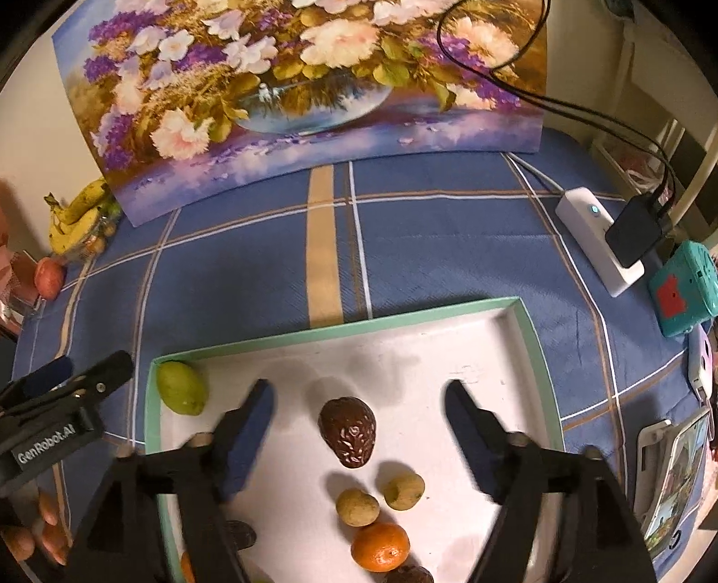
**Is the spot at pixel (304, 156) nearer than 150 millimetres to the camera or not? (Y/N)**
N.

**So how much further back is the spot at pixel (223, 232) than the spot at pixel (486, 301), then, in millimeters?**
98 millimetres.

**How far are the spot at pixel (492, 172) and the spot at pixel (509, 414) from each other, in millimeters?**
252 millimetres.

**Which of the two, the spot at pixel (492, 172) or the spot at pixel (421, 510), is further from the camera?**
The spot at pixel (492, 172).

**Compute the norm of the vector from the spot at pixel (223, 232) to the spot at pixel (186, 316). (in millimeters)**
98 millimetres.

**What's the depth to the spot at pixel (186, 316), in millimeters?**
226 millimetres.

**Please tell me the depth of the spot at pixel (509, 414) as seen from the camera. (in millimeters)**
160 millimetres.

